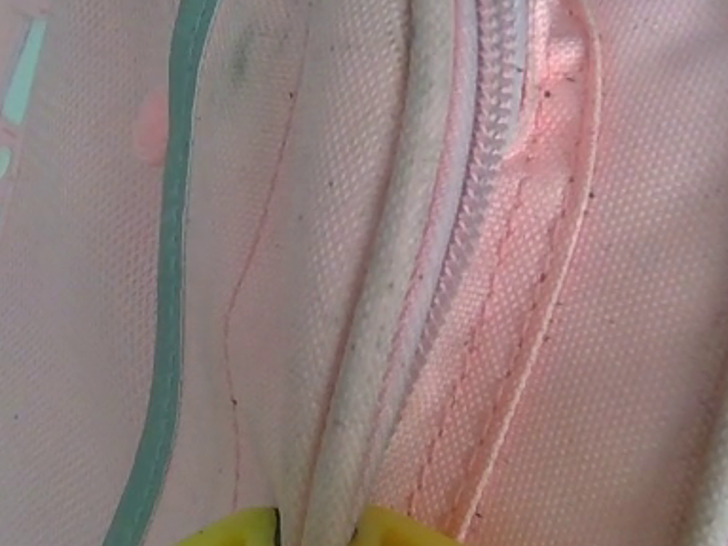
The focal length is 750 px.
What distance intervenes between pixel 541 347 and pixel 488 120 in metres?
0.03

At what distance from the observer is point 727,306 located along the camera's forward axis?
93 mm

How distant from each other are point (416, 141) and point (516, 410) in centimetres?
3.7

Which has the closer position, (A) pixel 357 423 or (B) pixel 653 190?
(A) pixel 357 423

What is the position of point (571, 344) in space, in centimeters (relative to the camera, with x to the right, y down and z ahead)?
(2.6, 0.9, 9.6)

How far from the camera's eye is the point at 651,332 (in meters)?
0.09

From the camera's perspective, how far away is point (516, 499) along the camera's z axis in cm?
9.3

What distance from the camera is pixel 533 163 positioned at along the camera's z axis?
9.4 centimetres

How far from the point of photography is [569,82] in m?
0.10

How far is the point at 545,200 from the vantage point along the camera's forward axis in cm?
9.4

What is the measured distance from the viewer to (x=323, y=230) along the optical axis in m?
0.08

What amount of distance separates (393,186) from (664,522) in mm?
51

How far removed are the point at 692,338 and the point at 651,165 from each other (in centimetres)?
2.2

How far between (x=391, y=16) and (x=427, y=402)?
44 millimetres

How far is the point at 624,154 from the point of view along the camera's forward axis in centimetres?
9.8

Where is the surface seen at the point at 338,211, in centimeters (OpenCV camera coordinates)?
(-0.3, -0.7, 7.9)

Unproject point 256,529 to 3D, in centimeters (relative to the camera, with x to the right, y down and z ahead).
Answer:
(-1.2, 2.9, 8.3)

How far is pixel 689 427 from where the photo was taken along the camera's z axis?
91 millimetres

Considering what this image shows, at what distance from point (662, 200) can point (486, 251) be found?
0.98 inches
